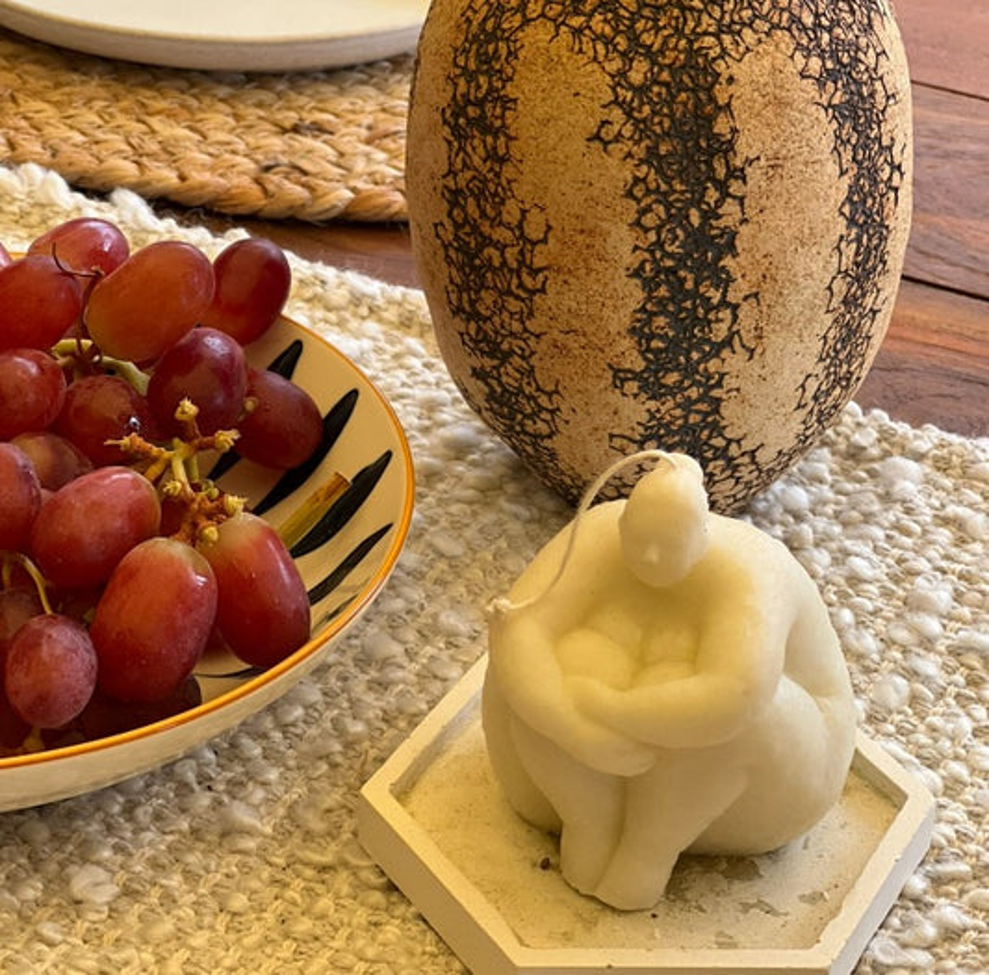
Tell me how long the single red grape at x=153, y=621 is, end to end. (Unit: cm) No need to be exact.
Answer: 3
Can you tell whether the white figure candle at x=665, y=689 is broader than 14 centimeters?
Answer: No
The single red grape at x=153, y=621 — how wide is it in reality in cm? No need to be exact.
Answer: 2
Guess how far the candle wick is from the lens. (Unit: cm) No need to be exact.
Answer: 42
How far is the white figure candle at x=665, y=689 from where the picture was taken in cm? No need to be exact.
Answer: 40
